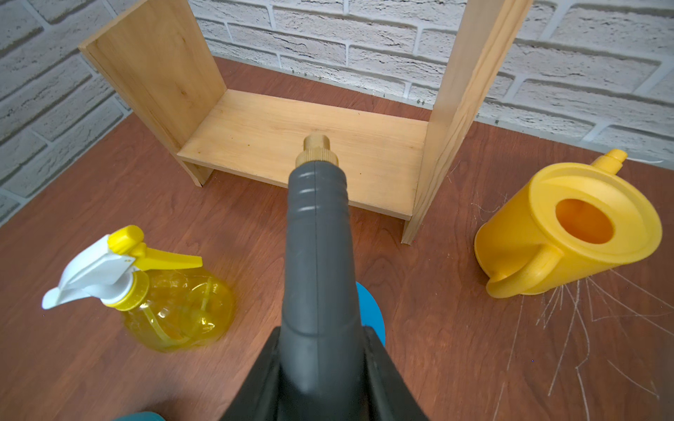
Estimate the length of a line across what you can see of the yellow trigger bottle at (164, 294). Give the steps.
Actual size ~ 17.7 cm
Opposite edges: (71, 260), (232, 320)
Size in the image = sqrt((232 - 71)**2 + (320 - 260)**2) = 172 px
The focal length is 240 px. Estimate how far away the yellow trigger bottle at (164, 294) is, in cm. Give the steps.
Distance = focal length * actual size / size in the image = 240 * 17.7 / 172 = 24.7 cm
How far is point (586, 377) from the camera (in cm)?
24.9
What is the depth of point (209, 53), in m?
0.370
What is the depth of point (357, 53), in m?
0.483
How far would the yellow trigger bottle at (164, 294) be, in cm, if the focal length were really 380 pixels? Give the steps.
Distance = focal length * actual size / size in the image = 380 * 17.7 / 172 = 39.1 cm
